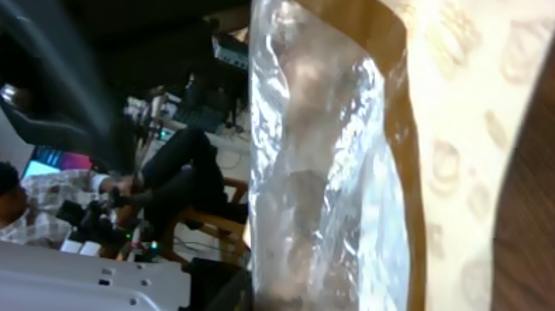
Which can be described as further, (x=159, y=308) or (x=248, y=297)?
(x=159, y=308)

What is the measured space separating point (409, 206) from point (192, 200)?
182.1 centimetres

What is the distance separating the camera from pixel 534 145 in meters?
0.328

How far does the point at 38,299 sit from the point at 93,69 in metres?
0.308

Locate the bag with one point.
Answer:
(350, 131)

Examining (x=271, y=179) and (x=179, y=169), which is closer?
(x=271, y=179)

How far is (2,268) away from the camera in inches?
13.81

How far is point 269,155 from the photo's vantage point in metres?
0.088

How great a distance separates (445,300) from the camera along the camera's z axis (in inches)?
2.69

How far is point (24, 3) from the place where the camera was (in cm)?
10.0

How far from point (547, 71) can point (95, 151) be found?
1.143 feet

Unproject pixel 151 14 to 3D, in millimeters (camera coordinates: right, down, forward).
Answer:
(-42, -47, 156)

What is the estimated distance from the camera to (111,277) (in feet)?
1.244

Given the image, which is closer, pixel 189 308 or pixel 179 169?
pixel 189 308

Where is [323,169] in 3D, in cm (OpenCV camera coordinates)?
(0.9, 0.3, 8.4)

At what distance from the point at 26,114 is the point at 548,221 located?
310mm

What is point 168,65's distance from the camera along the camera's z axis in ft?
0.542

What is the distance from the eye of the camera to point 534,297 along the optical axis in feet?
0.951
